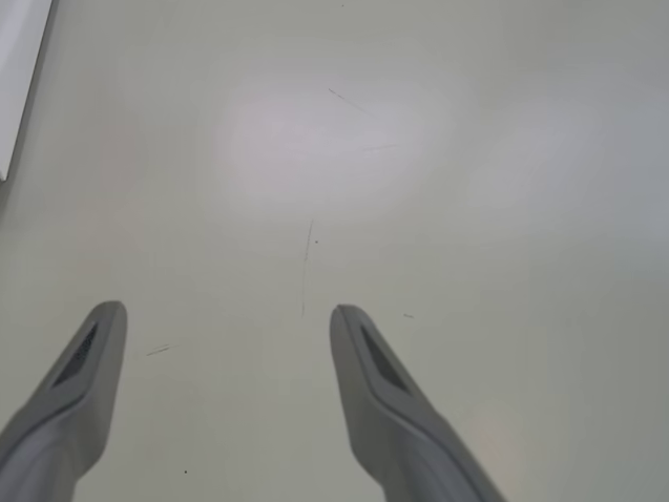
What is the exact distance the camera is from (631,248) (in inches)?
16.50

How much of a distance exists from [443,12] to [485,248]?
0.262m

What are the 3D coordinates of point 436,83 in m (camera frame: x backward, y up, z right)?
(-0.474, 0.146, 0.087)

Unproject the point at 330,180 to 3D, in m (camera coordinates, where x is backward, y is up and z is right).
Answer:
(-0.404, 0.054, -0.004)

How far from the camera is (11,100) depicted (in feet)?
1.143

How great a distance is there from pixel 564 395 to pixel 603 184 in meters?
0.179

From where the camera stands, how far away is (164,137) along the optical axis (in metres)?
0.398

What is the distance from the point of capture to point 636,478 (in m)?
0.338

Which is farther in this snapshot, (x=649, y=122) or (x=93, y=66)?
(x=649, y=122)

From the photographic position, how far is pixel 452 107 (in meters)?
0.463

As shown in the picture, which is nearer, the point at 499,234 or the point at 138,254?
the point at 138,254

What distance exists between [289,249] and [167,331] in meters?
0.103

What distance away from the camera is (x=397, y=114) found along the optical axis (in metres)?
0.448

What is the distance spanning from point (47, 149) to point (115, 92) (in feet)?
0.259

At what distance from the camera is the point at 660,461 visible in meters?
0.346

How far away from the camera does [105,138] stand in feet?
1.269

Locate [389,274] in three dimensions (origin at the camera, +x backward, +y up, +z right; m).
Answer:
(-0.374, -0.016, 0.036)

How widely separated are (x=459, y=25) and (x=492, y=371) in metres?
0.333

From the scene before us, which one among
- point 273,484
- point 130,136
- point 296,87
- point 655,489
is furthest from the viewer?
point 296,87

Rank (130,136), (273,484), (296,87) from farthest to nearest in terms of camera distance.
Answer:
(296,87) > (130,136) > (273,484)

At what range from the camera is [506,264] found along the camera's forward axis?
39.4 cm

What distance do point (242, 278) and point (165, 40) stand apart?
0.829ft

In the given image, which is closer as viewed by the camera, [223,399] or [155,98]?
[223,399]
